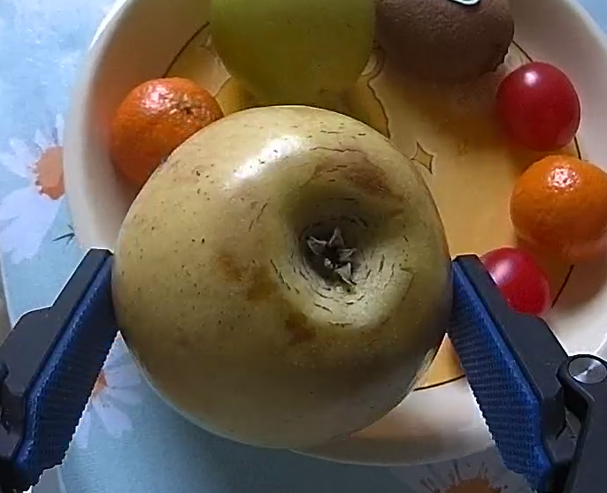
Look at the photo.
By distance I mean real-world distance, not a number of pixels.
The Euclidean distance from the spot at (x=88, y=407) to the spot at (x=423, y=193) measures 12.4 centimetres.
distance from the spot at (x=96, y=299) to the spot at (x=41, y=95) is roughly 12.5 centimetres
In camera coordinates, the spot at (x=288, y=468) has a depth of 16.2 centimetres.
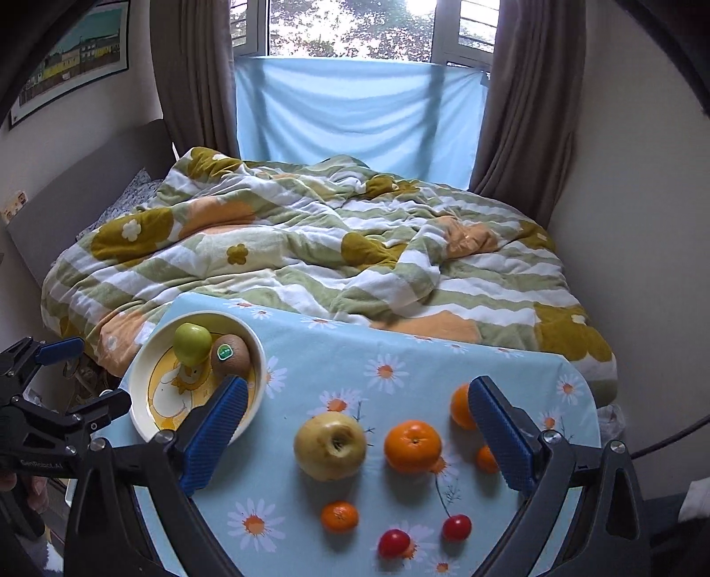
The Euclidean distance from the spot at (x=410, y=141) to the spot at (x=372, y=108) measures 26.6 centimetres.
distance from the spot at (x=292, y=102) to the spot at (x=550, y=179) is roughly 135.9 centimetres
In camera coordinates, the spot at (x=338, y=538) has a depth of 19.7 centimetres.
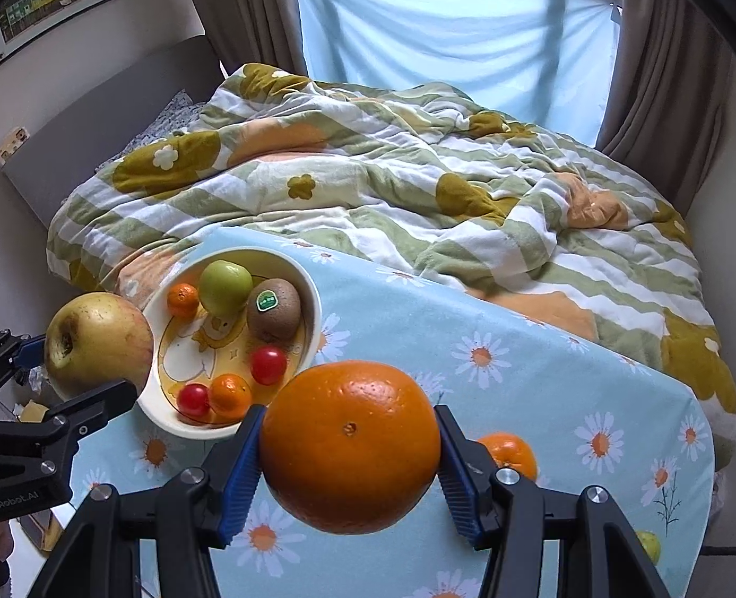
The Euclidean distance from the spot at (x=378, y=277) to the spot at (x=209, y=287) measures 16.9 centimetres.
distance from the spot at (x=364, y=321) to the spot at (x=204, y=423) is roughly 17.4 centimetres
In camera coordinates, the spot at (x=209, y=287) has a depth of 27.8 centimetres.
